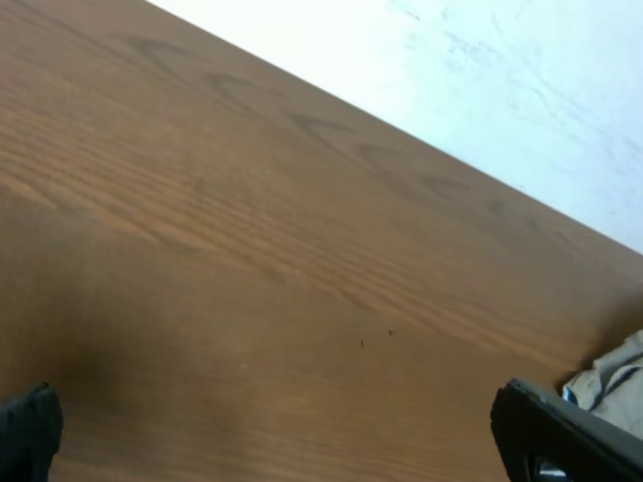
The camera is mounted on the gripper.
Is the camera closer to the spot at (366, 16) than to the spot at (515, 144)? Return JSON.
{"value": true}

Find which of the spot at (561, 221) and the spot at (444, 280) lies farther from the camera. Return JSON.
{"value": "spot at (561, 221)"}

The spot at (519, 292) — depth (m)? Return JSON.
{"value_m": 0.593}

How far from the camera would you say the spot at (171, 373) is (m)? Return JSON.
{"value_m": 0.283}

depth of the spot at (527, 333)
Answer in m. Return JSON.
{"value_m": 0.545}

Between the spot at (444, 280) and the spot at (519, 292), what's the distance (m)? Return JSON.
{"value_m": 0.135}

